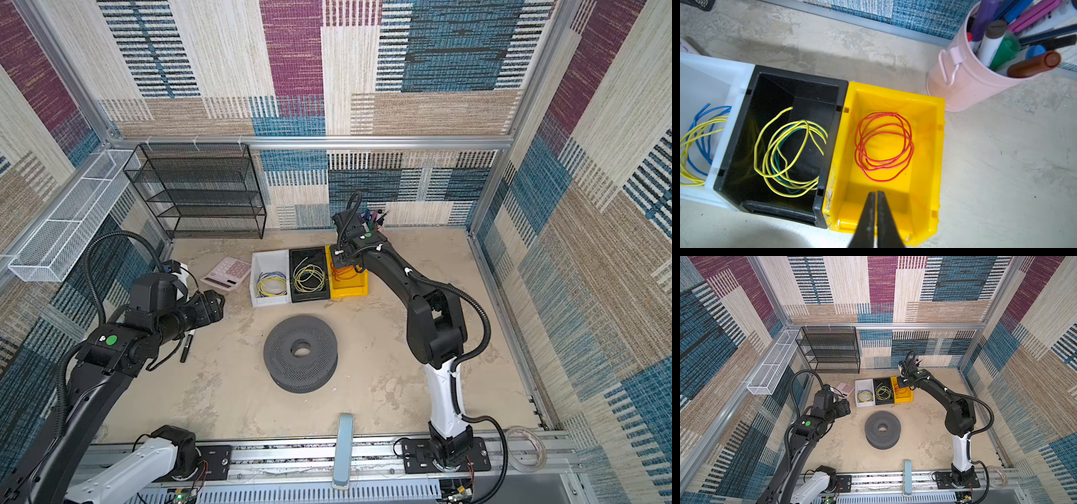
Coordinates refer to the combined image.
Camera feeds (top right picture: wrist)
(1) What is the lateral distance, with direction, from the gripper tips to the black bin @ (808, 90)?
Solution: Roughly 9.3 cm left.
(2) Are my fingertips within 4.5 cm of the yellow bin @ (927, 171)? Answer yes or no.
Solution: no
(3) Tell me if the tool tip is pointed at the yellow-green coil @ (797, 124) with no more than 5 cm of miss. Answer yes or no.
Solution: no
(4) Find the gripper-frame vertical offset from the pointing axis to the black bin @ (808, 90).
Solution: Should be 3.7 cm up.
(5) How far away along the pointing direction is the yellow-green coil @ (797, 124) from the gripper fingertips?
Solution: 11.1 cm.
